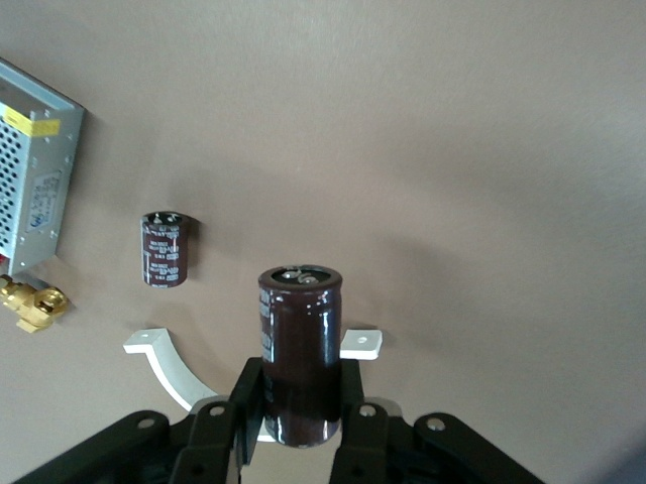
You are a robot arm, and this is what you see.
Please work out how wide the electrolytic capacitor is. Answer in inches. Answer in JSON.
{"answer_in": 1.1}
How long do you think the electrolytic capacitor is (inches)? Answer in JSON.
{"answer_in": 2.6}
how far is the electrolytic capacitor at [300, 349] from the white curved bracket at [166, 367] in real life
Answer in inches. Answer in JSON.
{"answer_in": 8.6}
